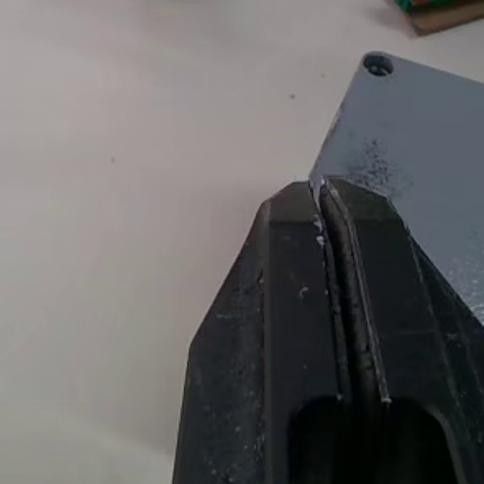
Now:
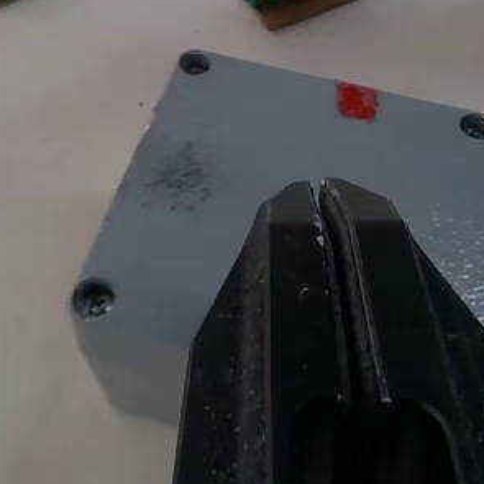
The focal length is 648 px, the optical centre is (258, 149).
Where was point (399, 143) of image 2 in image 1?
out of view
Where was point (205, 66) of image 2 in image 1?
[389, 68]
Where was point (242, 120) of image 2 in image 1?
[424, 125]
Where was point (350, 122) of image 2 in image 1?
out of view
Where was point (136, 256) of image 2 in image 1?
hidden
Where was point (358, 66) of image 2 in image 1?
out of view
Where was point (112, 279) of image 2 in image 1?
hidden
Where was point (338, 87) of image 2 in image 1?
out of view
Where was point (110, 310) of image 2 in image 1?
hidden
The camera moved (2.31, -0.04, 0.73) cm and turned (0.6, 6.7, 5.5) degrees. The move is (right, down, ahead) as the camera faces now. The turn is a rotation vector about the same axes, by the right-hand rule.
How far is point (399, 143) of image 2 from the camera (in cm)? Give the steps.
In image 1: out of view, so can't triangulate
Depth by eye ≈ 14.0 cm
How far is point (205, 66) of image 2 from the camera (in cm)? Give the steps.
In image 1: (389, 68)
Lens distortion: small
Corrected for the turn = (389, 68) rotated by (-0.6, -6.7, -5.5) degrees = (304, 68)
Parallax in x = 304 - 205 = 99 px
Pixels from centre = 304 - 258 = 46 px
Depth = (focal length × move right - pixels from centre × move ahead) / parallax = (648 × 2.31 - 46 × 0.73) / 99 = (1496.88 - 33.58) / 99 = 1463.3 / 99 = 14.8 cm
